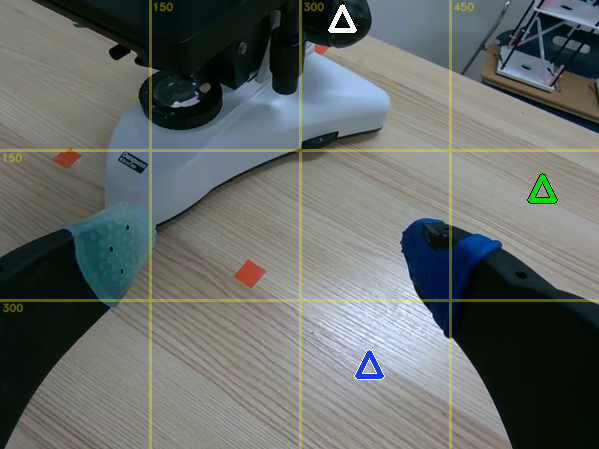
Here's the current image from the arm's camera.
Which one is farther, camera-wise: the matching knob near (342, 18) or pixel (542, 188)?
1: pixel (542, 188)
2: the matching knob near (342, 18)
1
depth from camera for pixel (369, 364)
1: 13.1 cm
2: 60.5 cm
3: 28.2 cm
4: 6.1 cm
3
